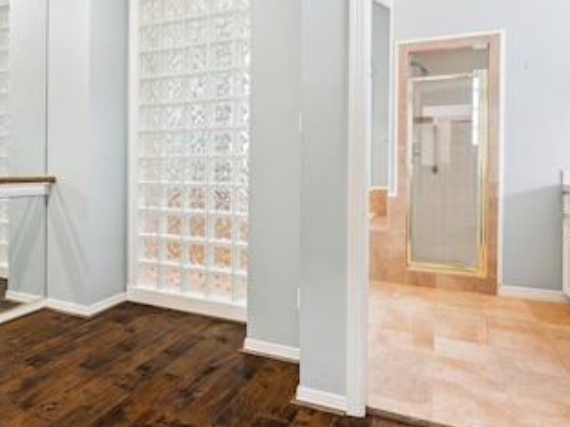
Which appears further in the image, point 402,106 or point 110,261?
point 402,106

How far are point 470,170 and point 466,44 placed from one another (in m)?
1.08

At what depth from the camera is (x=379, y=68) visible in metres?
6.17

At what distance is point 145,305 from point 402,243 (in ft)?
7.89

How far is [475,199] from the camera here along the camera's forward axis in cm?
425

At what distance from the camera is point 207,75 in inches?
119

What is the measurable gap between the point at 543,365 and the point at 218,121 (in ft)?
7.61

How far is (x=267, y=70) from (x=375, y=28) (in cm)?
434

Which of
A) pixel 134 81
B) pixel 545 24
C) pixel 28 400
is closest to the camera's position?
pixel 28 400

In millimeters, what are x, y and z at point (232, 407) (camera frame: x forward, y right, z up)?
(2102, -263, -857)

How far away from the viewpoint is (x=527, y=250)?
4090 millimetres

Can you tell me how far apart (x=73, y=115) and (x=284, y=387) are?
7.23 ft

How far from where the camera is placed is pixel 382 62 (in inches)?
244

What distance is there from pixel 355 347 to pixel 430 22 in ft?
10.3

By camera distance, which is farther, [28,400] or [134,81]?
[134,81]

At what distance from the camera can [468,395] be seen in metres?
2.43

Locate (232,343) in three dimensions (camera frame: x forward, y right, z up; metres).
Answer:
(2.80, -0.35, -0.77)

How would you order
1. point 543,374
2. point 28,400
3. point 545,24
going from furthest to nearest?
1. point 545,24
2. point 543,374
3. point 28,400

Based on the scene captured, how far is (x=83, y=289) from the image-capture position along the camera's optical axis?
302 cm

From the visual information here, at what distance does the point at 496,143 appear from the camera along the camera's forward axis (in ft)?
13.4

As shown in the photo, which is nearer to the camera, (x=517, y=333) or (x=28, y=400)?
(x=28, y=400)

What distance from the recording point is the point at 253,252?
2683 millimetres

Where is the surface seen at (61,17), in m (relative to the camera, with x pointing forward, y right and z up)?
(2.84, -1.61, 1.41)
